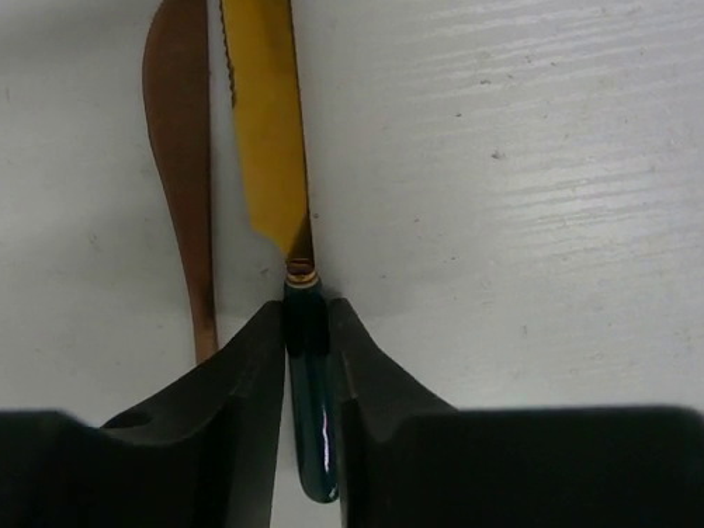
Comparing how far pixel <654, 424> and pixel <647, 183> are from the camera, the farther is pixel <647, 183>.
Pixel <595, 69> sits 121 millimetres from the camera.
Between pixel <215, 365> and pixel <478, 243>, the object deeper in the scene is pixel <478, 243>.
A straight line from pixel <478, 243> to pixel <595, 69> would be 48 millimetres long.
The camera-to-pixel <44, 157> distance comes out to 131 millimetres.
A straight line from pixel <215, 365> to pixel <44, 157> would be 75 millimetres long.
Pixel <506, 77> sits 122 millimetres from the camera.
